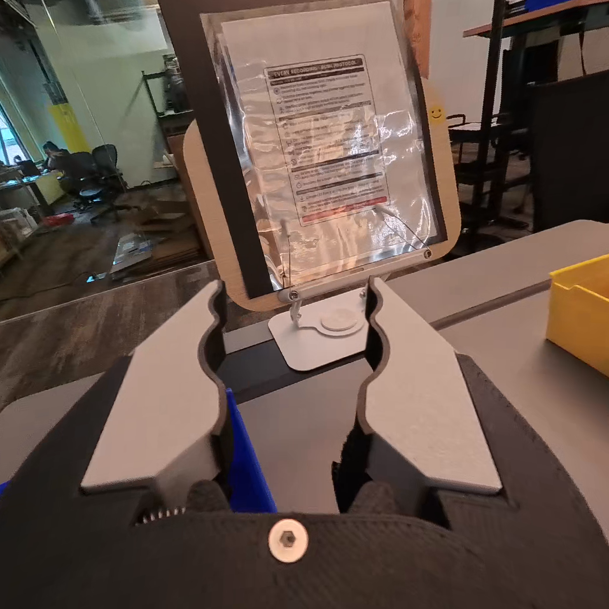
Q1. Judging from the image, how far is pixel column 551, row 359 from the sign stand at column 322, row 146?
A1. 40.4 centimetres.

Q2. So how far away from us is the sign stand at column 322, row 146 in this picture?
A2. 40.4 centimetres.

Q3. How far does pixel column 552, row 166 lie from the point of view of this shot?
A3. 89.1 centimetres.

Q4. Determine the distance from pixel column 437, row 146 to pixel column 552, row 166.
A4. 66.8 centimetres.

